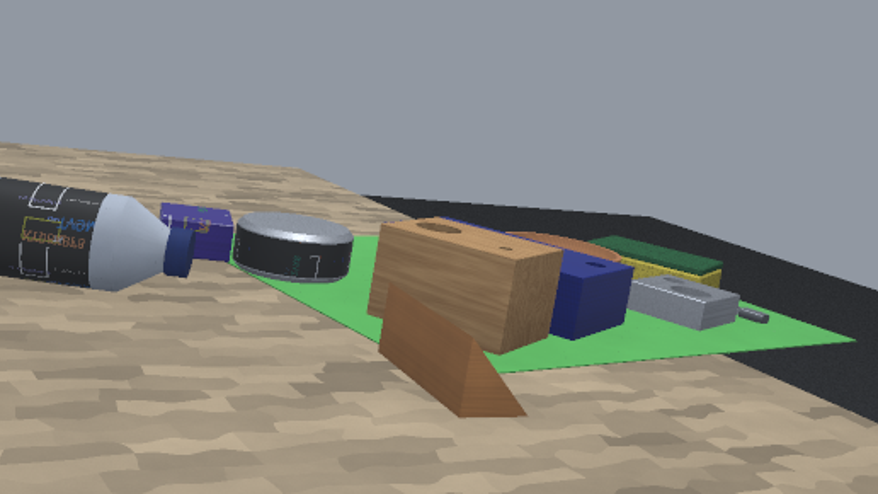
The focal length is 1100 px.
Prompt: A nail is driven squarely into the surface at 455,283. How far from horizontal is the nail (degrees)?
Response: about 0°

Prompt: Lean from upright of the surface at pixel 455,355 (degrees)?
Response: about 0°

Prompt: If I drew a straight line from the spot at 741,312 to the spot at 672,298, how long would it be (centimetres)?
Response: about 9.3 cm

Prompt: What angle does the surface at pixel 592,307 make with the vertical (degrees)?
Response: about 0°

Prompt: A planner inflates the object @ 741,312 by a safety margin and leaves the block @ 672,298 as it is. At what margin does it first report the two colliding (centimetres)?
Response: about 1.9 cm

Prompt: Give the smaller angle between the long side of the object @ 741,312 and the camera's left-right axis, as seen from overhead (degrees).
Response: about 43°

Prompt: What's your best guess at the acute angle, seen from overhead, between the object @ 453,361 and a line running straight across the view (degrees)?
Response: about 64°

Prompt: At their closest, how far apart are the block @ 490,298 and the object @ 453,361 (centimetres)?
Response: about 3.0 cm

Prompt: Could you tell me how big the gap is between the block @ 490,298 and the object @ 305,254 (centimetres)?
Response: about 5.8 cm

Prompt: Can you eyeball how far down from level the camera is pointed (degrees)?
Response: about 10°

